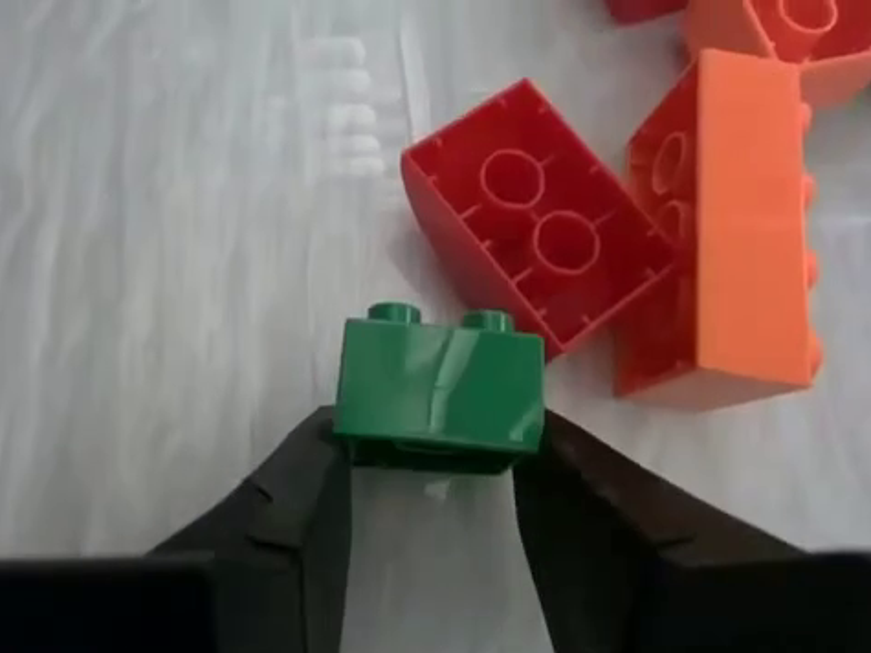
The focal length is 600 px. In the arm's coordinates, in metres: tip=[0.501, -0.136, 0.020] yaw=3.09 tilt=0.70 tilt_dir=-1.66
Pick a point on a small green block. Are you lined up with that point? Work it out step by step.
Small green block: at (441, 389)
Spot straight below the gripper: (432, 433)
Offset right in the image ≈ -0.002 m
Offset up in the image ≈ 0.002 m
Image right, in the arm's axes = (cos(yaw), sin(yaw)) = (cos(3.09), sin(3.09)) = (-0.999, 0.052)
Image up, in the arm's axes = (-sin(yaw), cos(yaw)) = (-0.052, -0.999)
Move = offset right × image right + offset up × image up = -0.002 × (-0.999, 0.052) + 0.002 × (-0.052, -0.999) = (0.002, -0.002) m
Goal = tip + move = (0.501, -0.136) + (0.002, -0.002) = (0.503, -0.138) m
Distance to move = √(0.002² + (-0.002)²) = 0.003 m
Lined up (within 0.02 m)? 0.003 < 0.02, so yes
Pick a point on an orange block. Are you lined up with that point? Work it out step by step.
Orange block: at (725, 221)
Spot straight below the gripper: (432, 433)
Offset right in the image ≈ 0.050 m
Offset up in the image ≈ 0.036 m
Image right, in the arm's axes = (cos(yaw), sin(yaw)) = (cos(3.09), sin(3.09)) = (-0.999, 0.052)
Image up, in the arm's axes = (-sin(yaw), cos(yaw)) = (-0.052, -0.999)
Move = offset right × image right + offset up × image up = 0.050 × (-0.999, 0.052) + 0.036 × (-0.052, -0.999) = (-0.052, -0.033) m
Goal = tip + move = (0.501, -0.136) + (-0.052, -0.033) = (0.449, -0.169) m
Distance to move = √((-0.052)² + (-0.033)²) = 0.062 m
Lined up (within 0.02 m)? 0.062 ≥ 0.02, so no
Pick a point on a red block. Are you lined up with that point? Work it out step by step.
Red block: at (532, 211)
Spot straight below the gripper: (432, 433)
Offset right in the image ≈ 0.019 m
Offset up in the image ≈ 0.042 m
Image right, in the arm's axes = (cos(yaw), sin(yaw)) = (cos(3.09), sin(3.09)) = (-0.999, 0.052)
Image up, in the arm's axes = (-sin(yaw), cos(yaw)) = (-0.052, -0.999)
Move = offset right × image right + offset up × image up = 0.019 × (-0.999, 0.052) + 0.042 × (-0.052, -0.999) = (-0.021, -0.041) m
Goal = tip + move = (0.501, -0.136) + (-0.021, -0.041) = (0.480, -0.177) m
Distance to move = √((-0.021)² + (-0.041)²) = 0.046 m
Lined up (within 0.02 m)? 0.046 ≥ 0.02, so no
